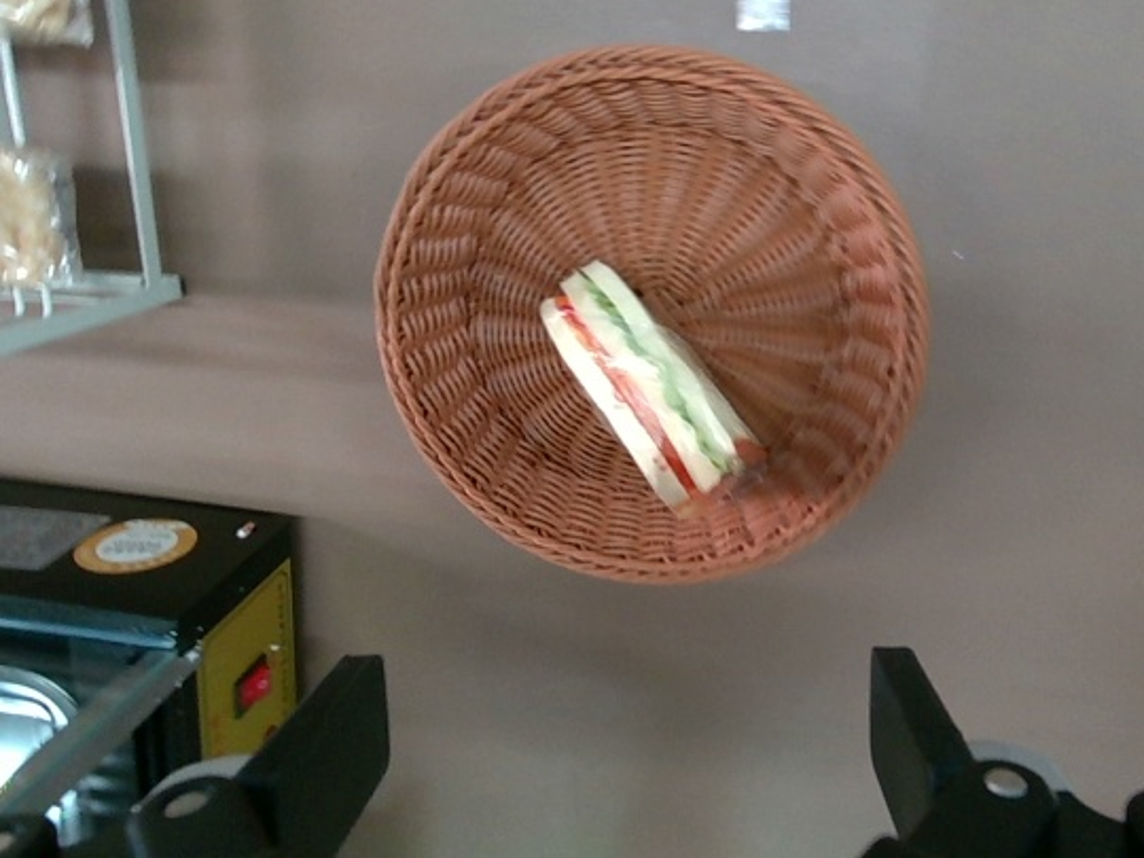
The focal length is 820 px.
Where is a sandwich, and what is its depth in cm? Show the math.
Position in the image: (647, 386)
Opposite edges: (601, 414), (688, 349)
Span in the image = √((688 − 601)² + (414 − 349)²) = 109 px
Actual span ≈ 5.5 cm
Depth = focal length × actual span / span in the image = 820 × 5.5 / 109 = 41.4 cm
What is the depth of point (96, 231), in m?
0.500
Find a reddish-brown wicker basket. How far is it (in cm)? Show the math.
Position in the image: (806, 200)
Opposite edges: (376, 314), (926, 314)
Span in the image = 926 − 376 = 550 px
Actual span ≈ 29.4 cm
Depth = focal length × actual span / span in the image = 820 × 29.4 / 550 = 43.8 cm
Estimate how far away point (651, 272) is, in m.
0.472
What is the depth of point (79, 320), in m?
0.437
